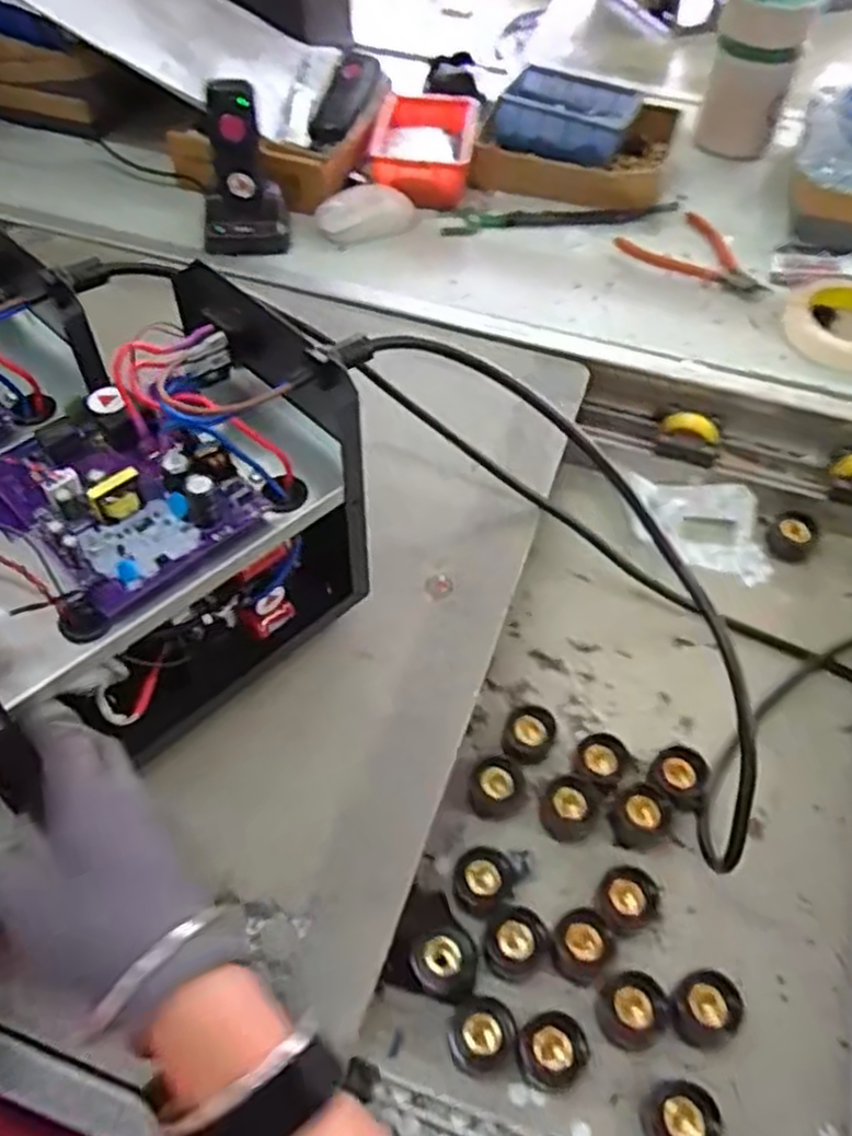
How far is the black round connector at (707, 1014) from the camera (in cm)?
47.1
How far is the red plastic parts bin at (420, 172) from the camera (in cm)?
87.4
